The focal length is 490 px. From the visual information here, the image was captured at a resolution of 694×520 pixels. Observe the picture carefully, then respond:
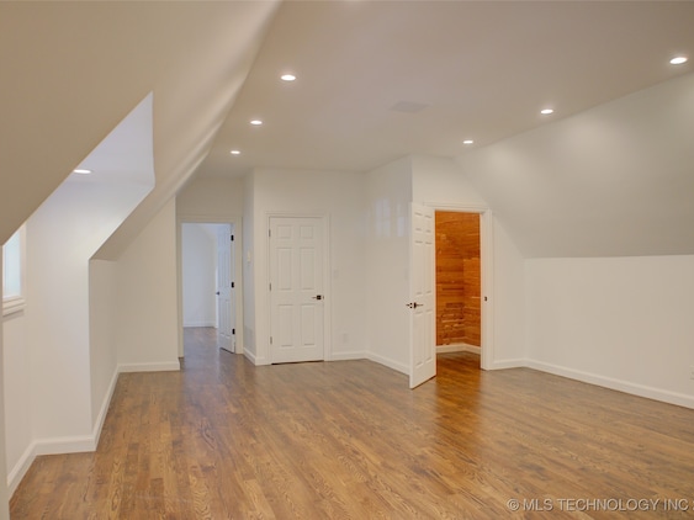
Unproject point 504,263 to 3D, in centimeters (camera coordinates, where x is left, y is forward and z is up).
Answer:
(-208, 656, -4)

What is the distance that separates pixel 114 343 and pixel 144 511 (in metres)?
3.52

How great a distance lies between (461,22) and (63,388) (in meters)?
3.64

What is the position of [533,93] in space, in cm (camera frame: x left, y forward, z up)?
(-146, 392, 131)

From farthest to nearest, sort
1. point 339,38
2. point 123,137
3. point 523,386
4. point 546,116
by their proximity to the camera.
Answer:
point 523,386 > point 546,116 > point 339,38 > point 123,137

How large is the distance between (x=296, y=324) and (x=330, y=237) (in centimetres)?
135

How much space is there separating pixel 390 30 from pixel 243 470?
116 inches

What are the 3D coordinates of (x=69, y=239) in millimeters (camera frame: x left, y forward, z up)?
(1989, 3478, 146)

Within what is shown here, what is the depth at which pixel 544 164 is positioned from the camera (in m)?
5.21

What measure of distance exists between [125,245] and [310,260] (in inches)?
103

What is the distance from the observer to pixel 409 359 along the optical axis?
589 cm

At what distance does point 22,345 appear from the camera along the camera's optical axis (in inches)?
129

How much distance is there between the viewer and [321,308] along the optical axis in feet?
23.2

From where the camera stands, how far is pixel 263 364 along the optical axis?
22.2 ft

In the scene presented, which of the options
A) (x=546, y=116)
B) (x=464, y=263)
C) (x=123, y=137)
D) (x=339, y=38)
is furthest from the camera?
(x=464, y=263)

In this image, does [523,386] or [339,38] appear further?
[523,386]

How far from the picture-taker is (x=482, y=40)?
9.80ft

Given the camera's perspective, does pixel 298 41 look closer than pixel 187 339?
Yes

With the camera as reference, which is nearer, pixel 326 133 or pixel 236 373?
pixel 326 133

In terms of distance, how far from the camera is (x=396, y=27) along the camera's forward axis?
2.81 meters

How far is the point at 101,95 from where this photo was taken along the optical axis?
51.9 inches

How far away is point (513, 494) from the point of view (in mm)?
2945

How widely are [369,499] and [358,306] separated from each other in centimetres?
440
